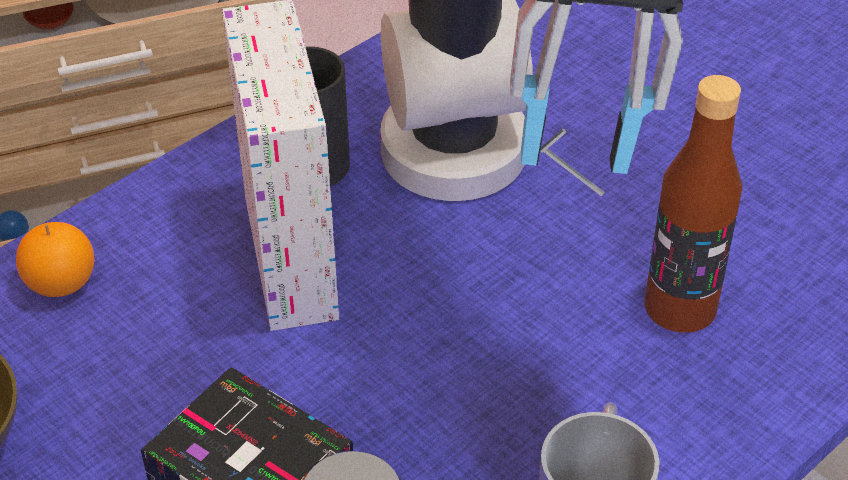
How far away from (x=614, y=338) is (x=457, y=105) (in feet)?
0.778

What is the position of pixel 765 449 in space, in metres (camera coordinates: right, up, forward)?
(0.259, -0.159, 1.101)

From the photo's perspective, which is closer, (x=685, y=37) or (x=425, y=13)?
(x=425, y=13)

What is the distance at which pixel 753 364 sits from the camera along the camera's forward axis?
3.805 feet

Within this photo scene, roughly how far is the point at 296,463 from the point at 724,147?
1.261ft

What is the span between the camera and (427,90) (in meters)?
1.215

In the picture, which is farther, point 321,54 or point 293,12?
point 321,54

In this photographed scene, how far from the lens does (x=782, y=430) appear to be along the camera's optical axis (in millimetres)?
1113

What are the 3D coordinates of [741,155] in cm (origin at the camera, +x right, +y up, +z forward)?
(29.2, 7.8, 133.6)

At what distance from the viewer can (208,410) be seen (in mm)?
1020

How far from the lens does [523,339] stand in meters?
1.179

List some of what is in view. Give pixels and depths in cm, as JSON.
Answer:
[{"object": "bottle", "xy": [697, 215], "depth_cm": 109.1}, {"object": "hex key", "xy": [545, 149], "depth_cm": 94.2}]

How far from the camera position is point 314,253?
1.134 metres

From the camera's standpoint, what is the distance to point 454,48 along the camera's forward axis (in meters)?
1.207

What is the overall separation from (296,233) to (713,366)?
348mm

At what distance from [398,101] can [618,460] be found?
39.7cm

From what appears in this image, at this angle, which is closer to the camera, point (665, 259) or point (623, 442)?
point (623, 442)

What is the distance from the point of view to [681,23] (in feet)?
4.847
